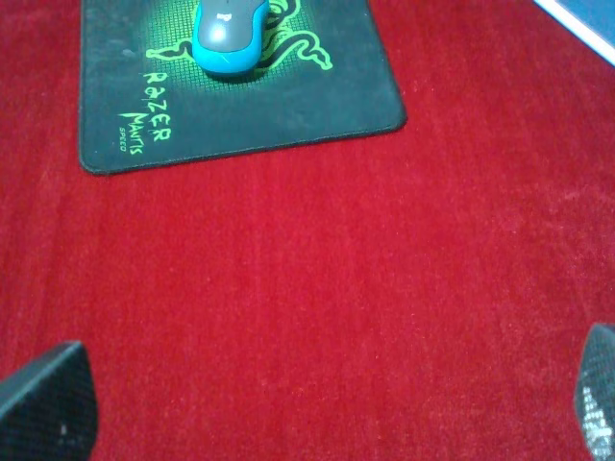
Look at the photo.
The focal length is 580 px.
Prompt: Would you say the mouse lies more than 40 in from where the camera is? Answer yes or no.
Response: No

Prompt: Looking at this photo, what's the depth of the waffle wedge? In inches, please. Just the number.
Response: Not in frame

